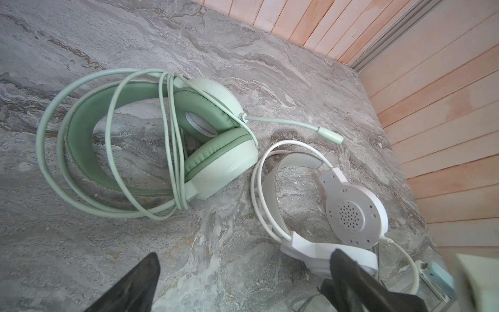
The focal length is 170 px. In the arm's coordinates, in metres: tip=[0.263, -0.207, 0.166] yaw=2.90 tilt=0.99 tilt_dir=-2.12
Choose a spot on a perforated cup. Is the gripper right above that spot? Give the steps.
Perforated cup: pixel (353, 213)
Going straight down, the gripper lands at: (190, 257)
Error right in the image ≈ 0.249 m
Error up in the image ≈ 0.059 m
Image right, in the arm's axes = (cos(yaw), sin(yaw)) = (cos(2.90), sin(2.90)) = (-0.971, 0.239)
Image up, in the arm's axes = (-sin(yaw), cos(yaw)) = (-0.239, -0.971)
Move = error right * image right + error up * image up = 0.249 * (-0.971, 0.239) + 0.059 * (-0.239, -0.971) = (-0.256, 0.002) m
Target = tip + move = (0.263, -0.207) + (-0.256, 0.002) = (0.007, -0.205) m
Distance to move = sqrt((-0.256)^2 + 0.002^2) = 0.256 m
Lined up (within 0.02 m)? 0.256 >= 0.02, so no
